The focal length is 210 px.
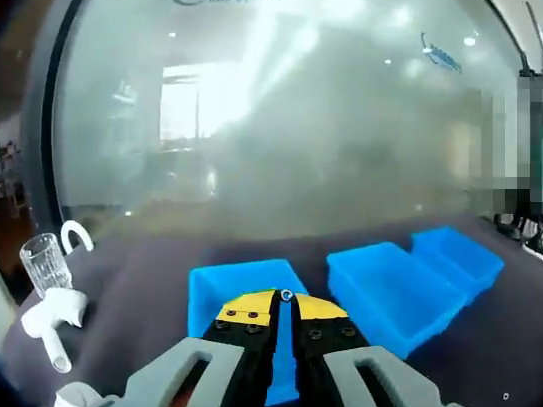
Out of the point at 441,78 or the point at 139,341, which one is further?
the point at 441,78

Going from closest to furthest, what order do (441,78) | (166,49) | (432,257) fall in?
(432,257) < (166,49) < (441,78)

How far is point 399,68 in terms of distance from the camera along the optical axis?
37.3cm

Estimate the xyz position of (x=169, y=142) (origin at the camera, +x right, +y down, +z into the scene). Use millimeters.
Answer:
(-188, -109, 346)

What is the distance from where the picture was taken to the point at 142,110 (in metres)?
0.314

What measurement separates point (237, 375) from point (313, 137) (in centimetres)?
40.1

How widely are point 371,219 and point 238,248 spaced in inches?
12.95

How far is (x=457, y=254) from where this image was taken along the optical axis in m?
0.276

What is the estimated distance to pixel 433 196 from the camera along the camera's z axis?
0.523 metres

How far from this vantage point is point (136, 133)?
1.066ft

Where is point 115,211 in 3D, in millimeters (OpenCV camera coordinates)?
(-332, 18, 362)

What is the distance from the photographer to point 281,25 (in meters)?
0.304

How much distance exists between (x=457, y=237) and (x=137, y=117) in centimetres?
64.5

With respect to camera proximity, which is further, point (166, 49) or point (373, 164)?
point (373, 164)

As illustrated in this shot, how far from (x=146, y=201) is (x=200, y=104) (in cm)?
21.2

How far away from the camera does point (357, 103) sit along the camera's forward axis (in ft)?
1.267

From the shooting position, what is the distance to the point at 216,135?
35.9 cm

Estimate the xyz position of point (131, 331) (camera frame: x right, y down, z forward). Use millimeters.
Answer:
(-170, 151, 177)

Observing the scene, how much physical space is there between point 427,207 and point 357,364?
66.0 cm

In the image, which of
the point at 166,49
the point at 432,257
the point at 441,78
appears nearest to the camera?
the point at 432,257

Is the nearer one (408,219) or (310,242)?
(310,242)

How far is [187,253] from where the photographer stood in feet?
1.165

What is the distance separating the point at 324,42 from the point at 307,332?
0.464 metres
